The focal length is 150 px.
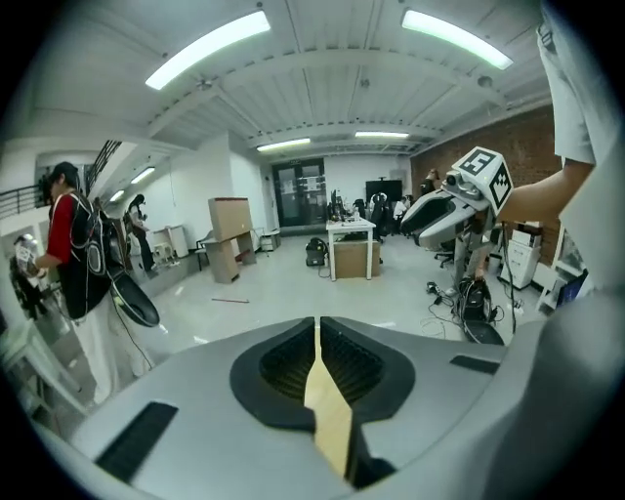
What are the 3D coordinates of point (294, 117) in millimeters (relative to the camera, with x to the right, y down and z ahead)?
(-425, -2708, 2457)

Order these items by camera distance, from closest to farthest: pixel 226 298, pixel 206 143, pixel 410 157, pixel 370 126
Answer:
pixel 226 298
pixel 206 143
pixel 370 126
pixel 410 157

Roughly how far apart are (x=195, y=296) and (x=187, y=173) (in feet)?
9.354

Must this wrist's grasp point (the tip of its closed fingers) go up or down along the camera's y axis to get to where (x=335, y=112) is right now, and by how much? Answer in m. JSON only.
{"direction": "up", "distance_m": 2.820}

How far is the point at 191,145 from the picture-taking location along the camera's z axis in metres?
2.296

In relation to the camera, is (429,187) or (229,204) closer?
(229,204)

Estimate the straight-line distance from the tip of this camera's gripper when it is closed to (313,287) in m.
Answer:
1.928

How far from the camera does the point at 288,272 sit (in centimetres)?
246.9

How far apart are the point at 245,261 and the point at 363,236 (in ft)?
7.957

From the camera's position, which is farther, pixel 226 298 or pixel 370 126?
pixel 370 126

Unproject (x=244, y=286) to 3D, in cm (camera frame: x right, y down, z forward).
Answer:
(-108.0, 59.6, 210.2)

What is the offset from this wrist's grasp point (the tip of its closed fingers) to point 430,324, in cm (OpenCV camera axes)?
(107.4, 67.0, 97.5)

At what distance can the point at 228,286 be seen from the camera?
83.30 inches

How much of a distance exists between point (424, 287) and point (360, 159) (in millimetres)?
4461

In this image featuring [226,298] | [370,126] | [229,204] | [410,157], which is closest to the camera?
[226,298]

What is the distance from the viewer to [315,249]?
254.0 cm

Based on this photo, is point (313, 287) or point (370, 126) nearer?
point (313, 287)

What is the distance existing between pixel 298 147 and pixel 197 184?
2848 mm

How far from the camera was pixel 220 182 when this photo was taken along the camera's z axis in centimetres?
266.6

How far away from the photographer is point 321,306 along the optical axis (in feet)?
5.228

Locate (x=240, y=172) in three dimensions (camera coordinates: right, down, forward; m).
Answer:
(-1.709, -1.745, 2.974)

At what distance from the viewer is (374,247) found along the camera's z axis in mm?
1944

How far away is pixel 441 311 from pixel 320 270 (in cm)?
180.2

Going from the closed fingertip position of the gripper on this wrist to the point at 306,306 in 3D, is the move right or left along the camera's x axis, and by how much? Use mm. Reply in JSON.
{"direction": "left", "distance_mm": 108}

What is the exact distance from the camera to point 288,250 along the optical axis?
366.4 cm

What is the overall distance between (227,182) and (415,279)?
3840 mm

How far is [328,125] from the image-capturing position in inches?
114.18
